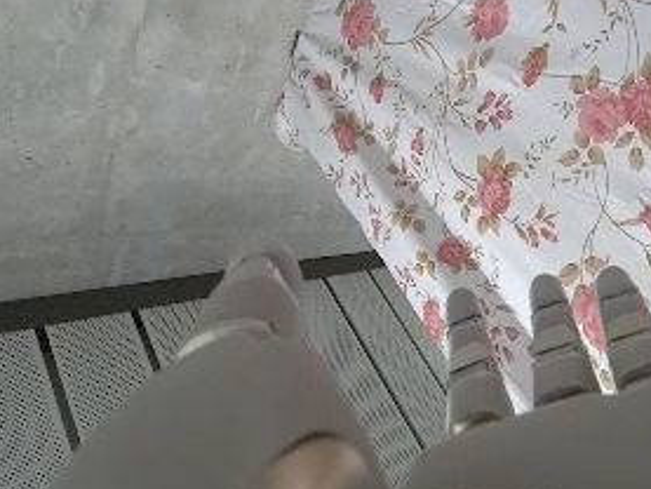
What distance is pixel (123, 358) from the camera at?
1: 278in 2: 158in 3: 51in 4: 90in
3

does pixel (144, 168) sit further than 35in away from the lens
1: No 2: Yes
2

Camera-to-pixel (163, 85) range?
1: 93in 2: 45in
2

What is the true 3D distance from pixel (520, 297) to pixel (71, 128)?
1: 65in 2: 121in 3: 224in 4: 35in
4

